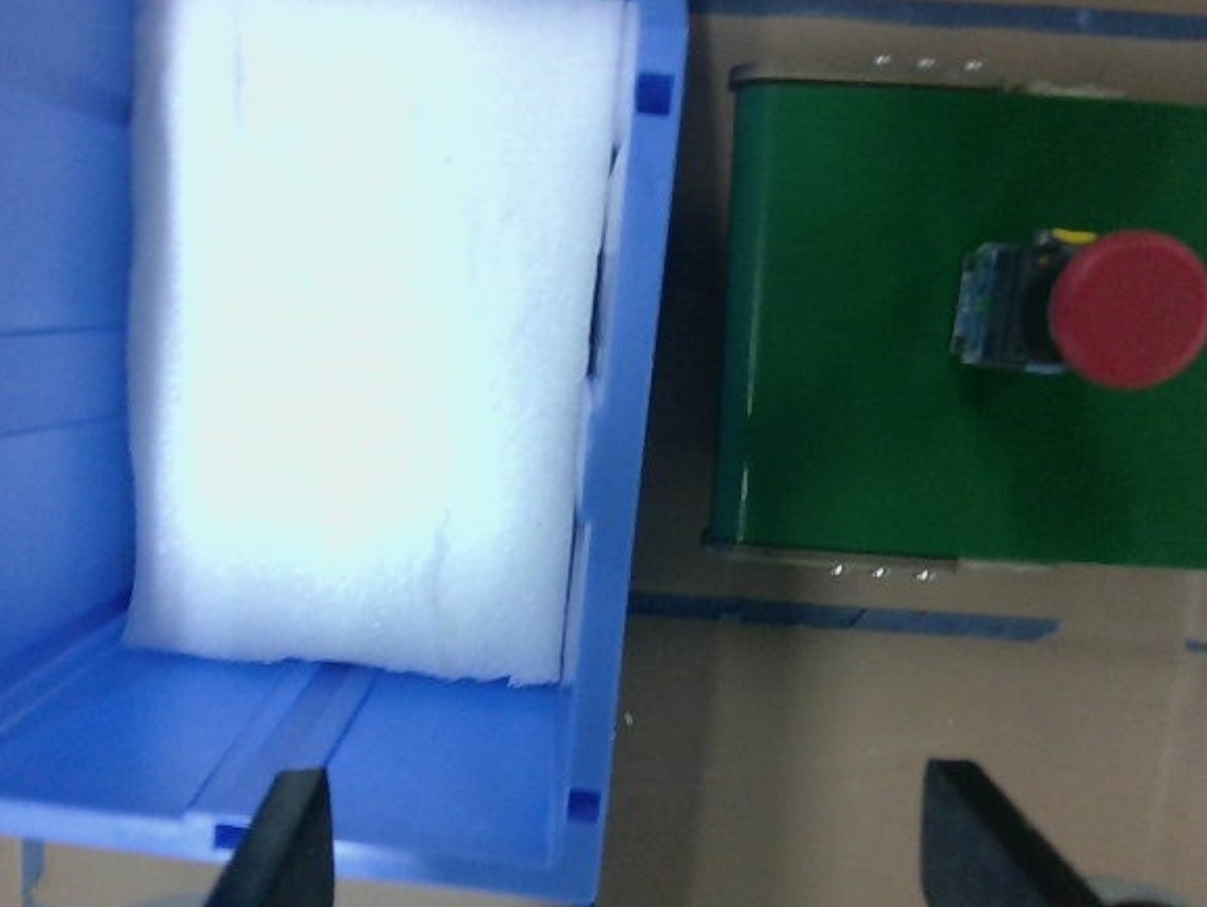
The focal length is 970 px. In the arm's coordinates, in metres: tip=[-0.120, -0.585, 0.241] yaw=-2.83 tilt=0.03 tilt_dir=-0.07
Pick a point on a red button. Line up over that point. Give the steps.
Red button: pixel (1130, 293)
Going straight down, the gripper lands at: (603, 625)
Gap right in the image ≈ 0.123 m
Gap up in the image ≈ 0.082 m
Image right, in the arm's axes = (cos(yaw), sin(yaw)) = (cos(-2.83), sin(-2.83)) = (-0.952, -0.307)
Image up, in the arm's axes = (-sin(yaw), cos(yaw)) = (0.307, -0.952)
Move = gap right × image right + gap up × image up = 0.123 × (-0.952, -0.307) + 0.082 × (0.307, -0.952) = (-0.092, -0.116) m
Goal = tip + move = (-0.120, -0.585) + (-0.092, -0.116) = (-0.212, -0.701) m
Length of the move = √((-0.092)² + (-0.116)²) = 0.148 m
Lined up already (within 0.02 m)? 0.148 ≥ 0.02, so no
